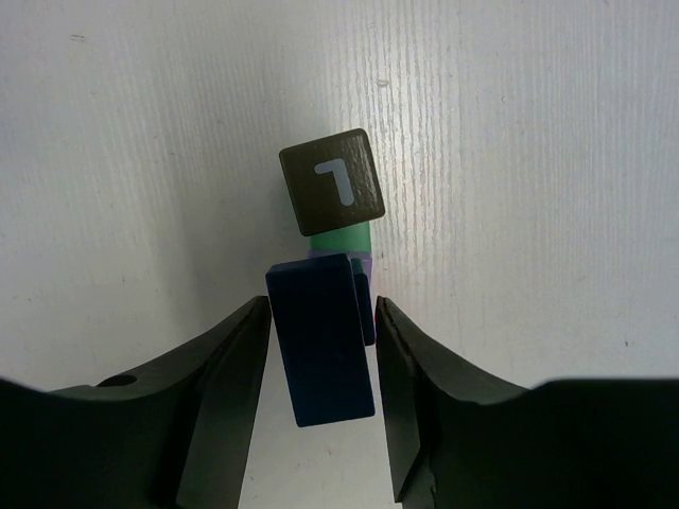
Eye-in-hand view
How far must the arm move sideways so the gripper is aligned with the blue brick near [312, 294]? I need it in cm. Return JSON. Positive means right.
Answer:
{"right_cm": -0.3}
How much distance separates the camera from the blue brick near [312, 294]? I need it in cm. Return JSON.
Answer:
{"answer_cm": 14.2}
